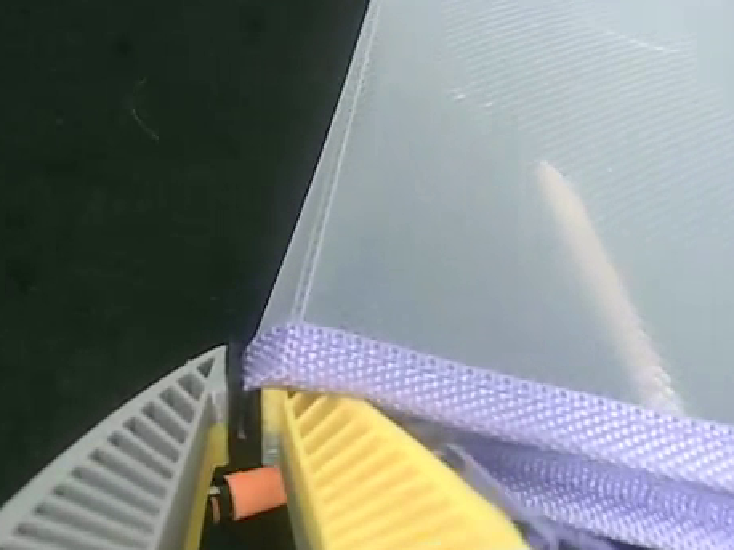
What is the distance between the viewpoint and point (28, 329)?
181 mm

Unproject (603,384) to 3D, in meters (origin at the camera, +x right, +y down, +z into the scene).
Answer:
(0.063, 0.029, 0.202)

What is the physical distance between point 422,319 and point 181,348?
0.065 meters

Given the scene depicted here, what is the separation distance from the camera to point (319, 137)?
0.224m

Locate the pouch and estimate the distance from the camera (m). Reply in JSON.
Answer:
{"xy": [548, 167], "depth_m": 0.231}

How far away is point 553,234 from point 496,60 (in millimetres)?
64

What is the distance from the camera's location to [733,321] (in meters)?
0.223

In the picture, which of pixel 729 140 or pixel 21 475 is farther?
pixel 729 140

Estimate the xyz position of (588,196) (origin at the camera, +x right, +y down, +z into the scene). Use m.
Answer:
(0.069, -0.024, 0.231)

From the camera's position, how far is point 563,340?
205 mm

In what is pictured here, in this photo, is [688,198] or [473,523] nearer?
[473,523]

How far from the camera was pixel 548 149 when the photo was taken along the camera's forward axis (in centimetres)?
23.4

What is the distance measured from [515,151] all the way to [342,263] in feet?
0.239

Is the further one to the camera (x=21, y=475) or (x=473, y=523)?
(x=21, y=475)

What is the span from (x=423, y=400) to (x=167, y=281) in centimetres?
9.8

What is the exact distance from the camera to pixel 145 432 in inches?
4.05

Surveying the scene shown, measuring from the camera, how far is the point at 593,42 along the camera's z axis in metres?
0.259

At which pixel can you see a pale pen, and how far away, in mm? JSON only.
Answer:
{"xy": [595, 281], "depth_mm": 217}

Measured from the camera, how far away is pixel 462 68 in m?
0.236
